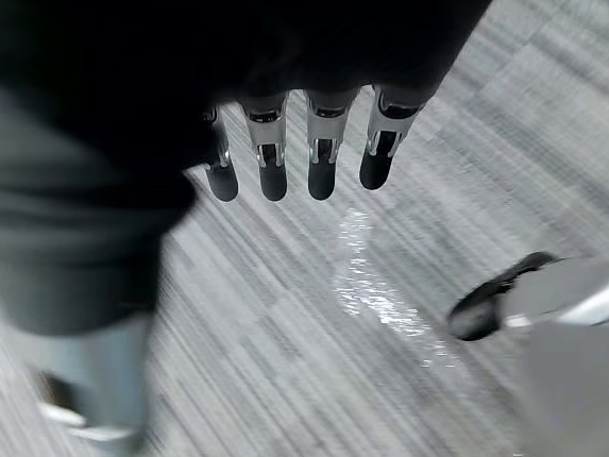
pixel 121,394 distance from pixel 264,309 (mm): 493
pixel 276,286 distance from lens (mm): 621
distance from camera to pixel 121,394 (mm): 136
pixel 501,354 z distance from camera (mm): 489
depth at pixel 462,357 (mm): 504
3D distance between pixel 501,354 and pixel 462,357 (mm): 54
depth reading for pixel 483,52 (mm): 563
straight-line distance pixel 276,286 to pixel 483,52 (mm): 547
